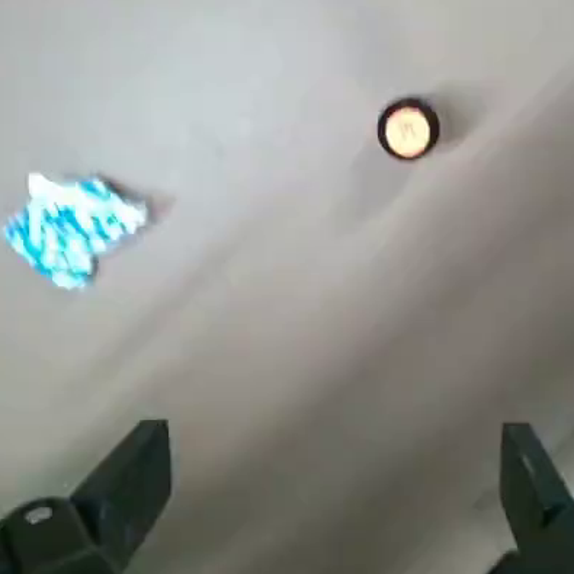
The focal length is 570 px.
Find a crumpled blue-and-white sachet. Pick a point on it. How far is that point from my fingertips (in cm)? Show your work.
Where the fingertips would meet: pixel (338, 430), depth ≈ 15.6 cm
Crumpled blue-and-white sachet: pixel (69, 225), depth ≈ 49.6 cm
Ahead = object depth − fingertip depth = 49.6 − 15.6 = 34.0 cm
Right of the fingertips ≈ -25.7 cm
Down from the fingertips ≈ -7.0 cm
Total distance = √(ahead² + right² + down²) = √(34.0² + (-25.7)² + (-7.0)²) = 43.2 cm
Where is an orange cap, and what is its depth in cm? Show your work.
Position in the image: (409, 131)
Opposite edges: (379, 143), (436, 115)
Span in pixels = √((436 − 379)² + (143 − 115)²) = 64 px
Real span ≈ 4.4 cm
Distance = focal length × real span ÷ span in pixels = 570 × 4.4 ÷ 64 = 39.2 cm
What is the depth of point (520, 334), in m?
0.507
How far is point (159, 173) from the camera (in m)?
0.492
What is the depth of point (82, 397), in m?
0.560
